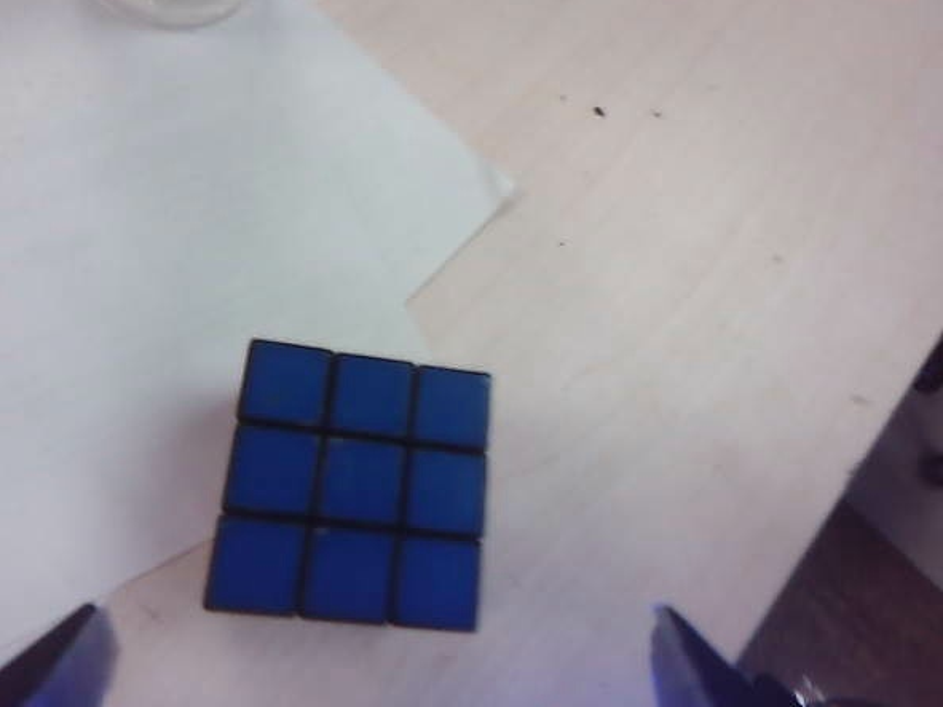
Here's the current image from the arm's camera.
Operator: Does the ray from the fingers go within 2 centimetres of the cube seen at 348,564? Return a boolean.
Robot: False
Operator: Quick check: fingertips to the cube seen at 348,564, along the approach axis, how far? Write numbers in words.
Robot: Four centimetres
